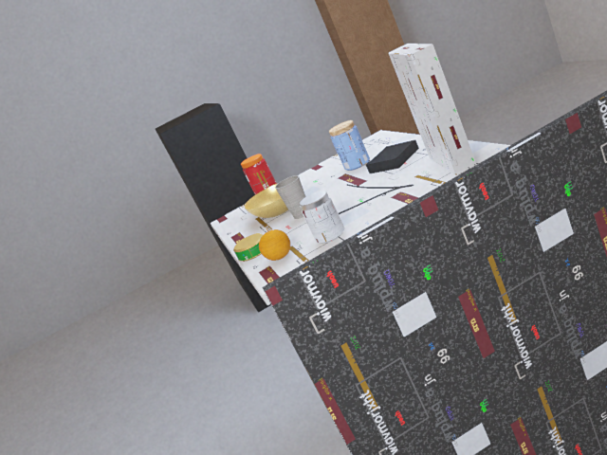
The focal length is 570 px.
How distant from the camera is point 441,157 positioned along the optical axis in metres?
1.375

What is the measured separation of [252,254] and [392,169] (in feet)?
1.489

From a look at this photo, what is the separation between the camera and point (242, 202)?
2.948m

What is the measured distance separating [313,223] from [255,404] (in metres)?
1.321

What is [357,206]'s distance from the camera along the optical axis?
1.418 m

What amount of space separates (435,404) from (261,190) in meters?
0.942

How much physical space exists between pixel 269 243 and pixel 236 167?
1.667 metres

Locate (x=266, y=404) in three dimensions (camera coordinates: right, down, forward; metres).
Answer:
(-0.152, 0.717, 2.318)

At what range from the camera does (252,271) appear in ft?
4.378

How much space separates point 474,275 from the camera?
0.954m

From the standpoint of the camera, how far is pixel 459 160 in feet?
4.294

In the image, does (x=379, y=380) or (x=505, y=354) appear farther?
(x=505, y=354)

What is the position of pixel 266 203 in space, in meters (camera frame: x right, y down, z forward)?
(-0.110, -0.073, 1.723)

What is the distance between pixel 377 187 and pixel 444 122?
0.262m

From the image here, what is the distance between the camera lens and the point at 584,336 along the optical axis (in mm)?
1052

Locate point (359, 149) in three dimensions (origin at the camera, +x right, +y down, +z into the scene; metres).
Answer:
(0.165, -0.230, 1.689)

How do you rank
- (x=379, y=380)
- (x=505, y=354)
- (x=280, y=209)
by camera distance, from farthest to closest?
(x=280, y=209)
(x=505, y=354)
(x=379, y=380)

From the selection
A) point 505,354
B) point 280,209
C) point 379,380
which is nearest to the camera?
point 379,380

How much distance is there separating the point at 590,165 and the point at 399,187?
0.489 m

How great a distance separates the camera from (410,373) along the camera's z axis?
956 mm

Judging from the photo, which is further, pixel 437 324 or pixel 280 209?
pixel 280 209

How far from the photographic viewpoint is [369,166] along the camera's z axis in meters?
1.594
